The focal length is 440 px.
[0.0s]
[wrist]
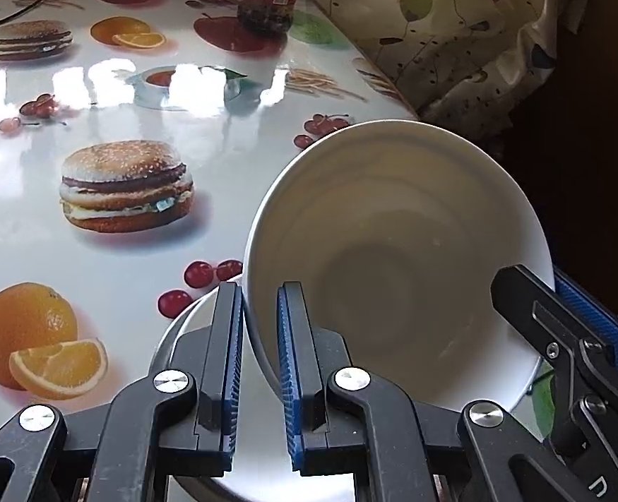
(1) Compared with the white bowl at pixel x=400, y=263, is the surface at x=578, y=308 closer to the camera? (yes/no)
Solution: Yes.
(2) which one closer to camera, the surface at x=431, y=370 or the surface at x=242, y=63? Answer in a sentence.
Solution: Of the surface at x=431, y=370 and the surface at x=242, y=63, the one in front from the camera's view is the surface at x=431, y=370.
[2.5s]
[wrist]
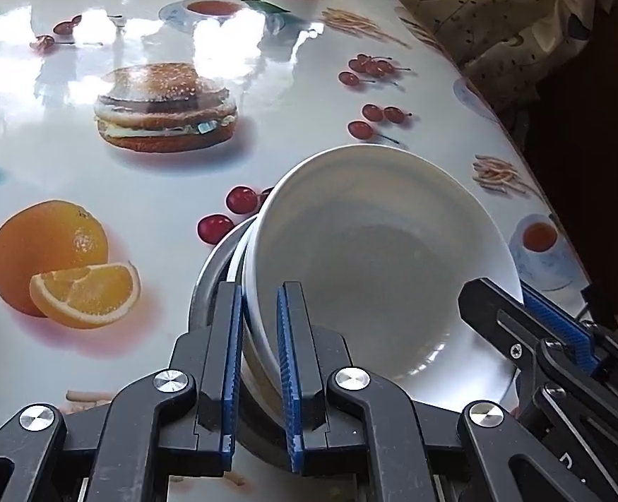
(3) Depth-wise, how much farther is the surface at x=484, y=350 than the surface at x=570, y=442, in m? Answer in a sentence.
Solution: Behind the surface at x=570, y=442, at a greater camera distance, sits the surface at x=484, y=350, by 0.076 m.
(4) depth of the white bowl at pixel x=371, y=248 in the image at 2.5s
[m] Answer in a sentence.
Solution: The range from the camera to the white bowl at pixel x=371, y=248 in the image at 2.5s is 0.179 m.
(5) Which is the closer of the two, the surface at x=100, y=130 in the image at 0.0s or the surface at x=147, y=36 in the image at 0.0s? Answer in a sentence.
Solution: Depth-wise, of the surface at x=100, y=130 in the image at 0.0s and the surface at x=147, y=36 in the image at 0.0s, the nearer is the surface at x=100, y=130 in the image at 0.0s.
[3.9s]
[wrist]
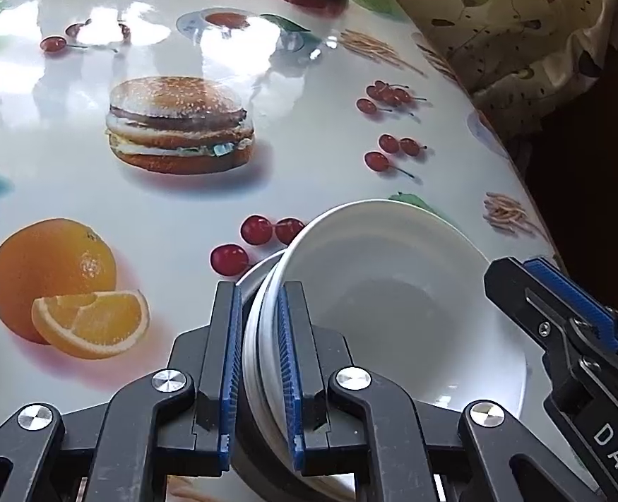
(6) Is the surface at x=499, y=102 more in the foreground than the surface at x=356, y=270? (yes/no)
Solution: No.
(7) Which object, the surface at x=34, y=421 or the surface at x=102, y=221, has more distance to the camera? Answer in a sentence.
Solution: From the camera's viewpoint, the farther of the surface at x=34, y=421 and the surface at x=102, y=221 is the surface at x=102, y=221.
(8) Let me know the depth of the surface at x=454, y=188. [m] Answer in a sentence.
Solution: Looking through the camera, the surface at x=454, y=188 is about 0.331 m away.
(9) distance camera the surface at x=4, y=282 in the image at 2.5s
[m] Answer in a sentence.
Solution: The surface at x=4, y=282 in the image at 2.5s sits 0.175 m from the camera.
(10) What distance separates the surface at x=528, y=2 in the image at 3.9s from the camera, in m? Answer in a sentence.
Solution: The depth at the surface at x=528, y=2 in the image at 3.9s is 0.532 m.
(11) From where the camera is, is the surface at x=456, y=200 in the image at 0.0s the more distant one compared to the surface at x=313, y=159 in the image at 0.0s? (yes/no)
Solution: Yes.
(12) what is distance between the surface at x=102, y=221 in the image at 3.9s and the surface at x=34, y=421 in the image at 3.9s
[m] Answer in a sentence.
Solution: distance from the surface at x=102, y=221 in the image at 3.9s to the surface at x=34, y=421 in the image at 3.9s is roughly 0.159 m
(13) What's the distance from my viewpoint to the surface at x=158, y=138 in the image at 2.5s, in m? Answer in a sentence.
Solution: Seen from the camera, the surface at x=158, y=138 in the image at 2.5s lies at a depth of 0.245 m.
